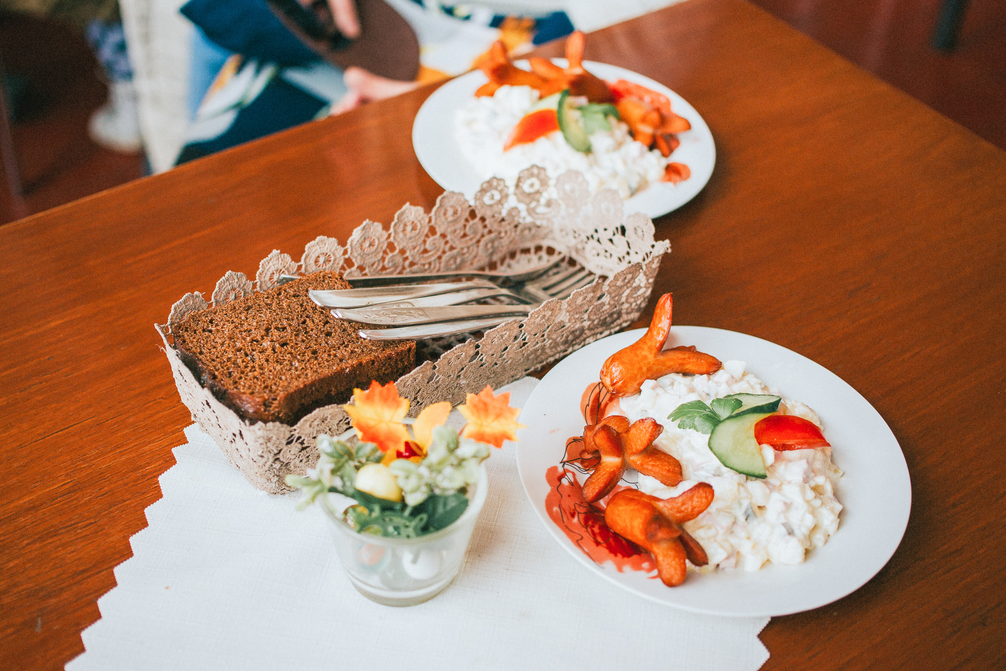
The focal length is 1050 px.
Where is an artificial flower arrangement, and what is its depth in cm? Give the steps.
Location: (406, 461)
Edge pixels: (298, 504), (519, 413)
Apparent span = sqrt((519 - 298)**2 + (504 - 413)**2) = 239 px
Actual span ~ 11.9 cm
Distance from the camera = focal length * actual span / apparent span = 1050 * 11.9 / 239 = 52.3 cm
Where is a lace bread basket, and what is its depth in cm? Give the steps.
Location: (448, 248)
Edge pixels: (191, 409), (646, 220)
Apparent span = sqrt((646 - 191)**2 + (409 - 220)**2) = 493 px
Actual span ~ 32.8 cm
Distance from the camera = focal length * actual span / apparent span = 1050 * 32.8 / 493 = 69.9 cm
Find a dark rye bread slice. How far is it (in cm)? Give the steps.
Location: (285, 353)
Edge pixels: (175, 347), (414, 359)
Apparent span = sqrt((414 - 175)**2 + (359 - 347)**2) = 239 px
Actual span ~ 14.3 cm
Distance from the camera = focal length * actual span / apparent span = 1050 * 14.3 / 239 = 62.8 cm
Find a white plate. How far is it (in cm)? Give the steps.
Location: (849, 447)
Edge pixels: (523, 411), (906, 523)
Apparent span = sqrt((906 - 523)**2 + (523 - 411)**2) = 399 px
Actual span ~ 23.0 cm
Distance from the camera = focal length * actual span / apparent span = 1050 * 23.0 / 399 = 60.5 cm
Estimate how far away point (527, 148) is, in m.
0.818
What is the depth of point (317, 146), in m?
0.872
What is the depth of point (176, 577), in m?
0.571
